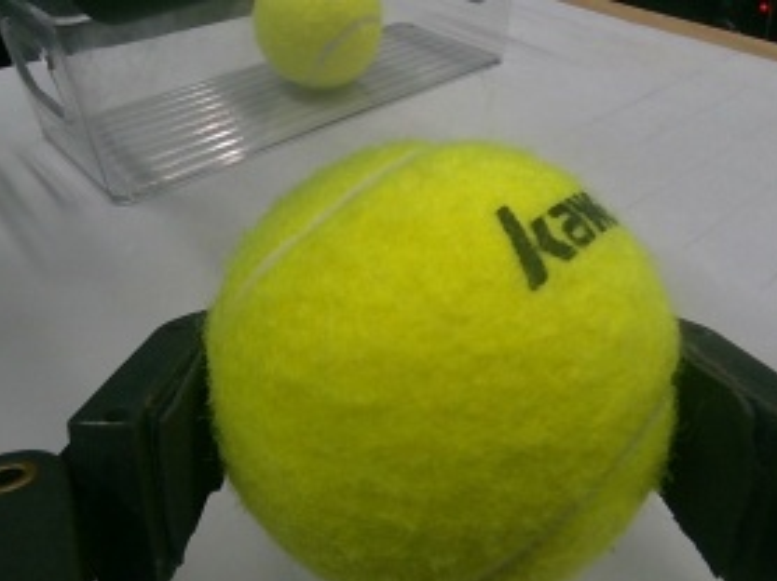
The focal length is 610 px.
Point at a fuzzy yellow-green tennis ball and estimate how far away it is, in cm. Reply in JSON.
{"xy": [443, 347], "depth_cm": 5.0}
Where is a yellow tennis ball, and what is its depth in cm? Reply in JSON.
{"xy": [317, 34], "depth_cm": 28.5}
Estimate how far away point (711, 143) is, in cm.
29.1
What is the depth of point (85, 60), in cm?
21.6
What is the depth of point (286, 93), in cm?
29.6
